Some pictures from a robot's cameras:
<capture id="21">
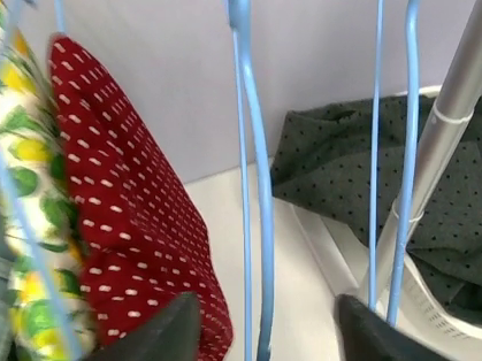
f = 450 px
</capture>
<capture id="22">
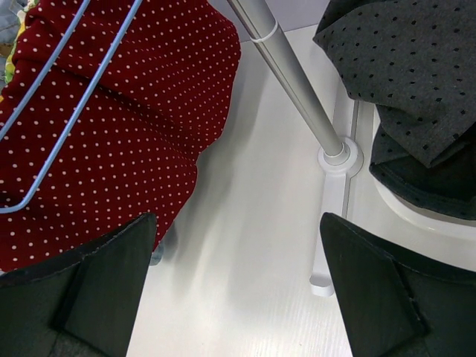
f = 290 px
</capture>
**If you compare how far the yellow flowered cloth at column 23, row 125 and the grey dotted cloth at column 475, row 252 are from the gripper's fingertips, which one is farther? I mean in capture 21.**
grey dotted cloth

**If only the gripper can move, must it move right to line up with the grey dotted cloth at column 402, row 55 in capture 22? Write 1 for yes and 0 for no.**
1

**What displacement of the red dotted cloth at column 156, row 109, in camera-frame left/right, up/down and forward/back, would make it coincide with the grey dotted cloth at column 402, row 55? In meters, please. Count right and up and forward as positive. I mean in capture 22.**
(0.272, 0.044, -0.055)

